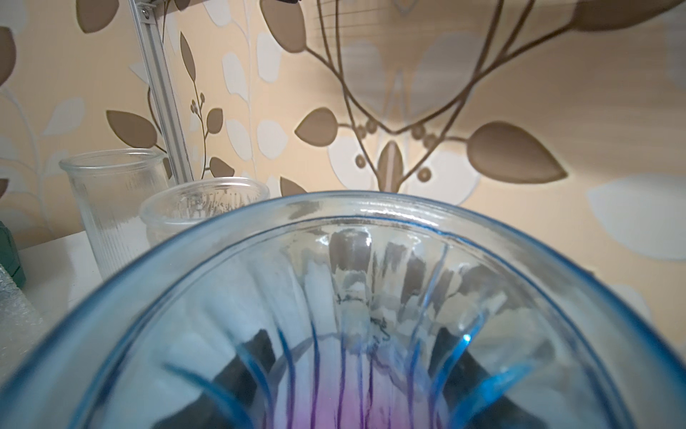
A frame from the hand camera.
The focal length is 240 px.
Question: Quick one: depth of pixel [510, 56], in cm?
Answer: 20.8 centimeters

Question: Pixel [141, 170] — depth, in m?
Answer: 0.198 meters

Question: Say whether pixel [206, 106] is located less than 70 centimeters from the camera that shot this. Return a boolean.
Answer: true

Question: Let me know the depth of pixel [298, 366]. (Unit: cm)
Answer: 7.5 centimeters

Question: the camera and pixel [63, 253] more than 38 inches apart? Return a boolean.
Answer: false

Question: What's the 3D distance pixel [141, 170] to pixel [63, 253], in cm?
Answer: 42.6 centimeters

